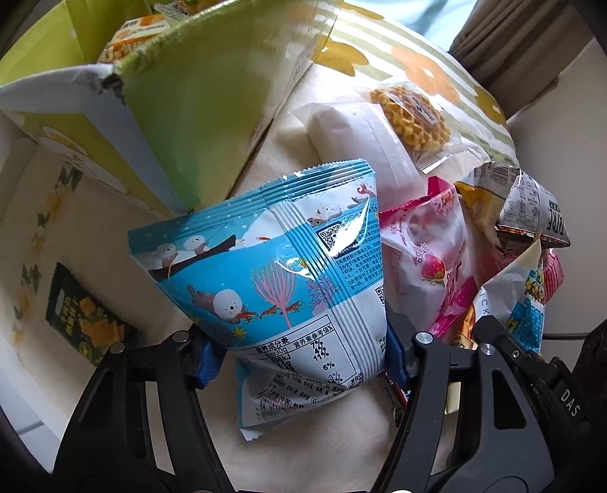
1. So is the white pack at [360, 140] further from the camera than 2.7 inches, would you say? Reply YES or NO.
YES
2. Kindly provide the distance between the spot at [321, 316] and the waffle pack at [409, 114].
6.9 inches
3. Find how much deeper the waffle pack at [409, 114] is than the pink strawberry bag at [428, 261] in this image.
1.8 inches
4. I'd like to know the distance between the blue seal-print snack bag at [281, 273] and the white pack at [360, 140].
3.8 inches
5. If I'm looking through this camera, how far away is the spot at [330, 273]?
2.9 inches
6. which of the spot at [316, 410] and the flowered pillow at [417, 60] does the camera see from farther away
The flowered pillow at [417, 60]
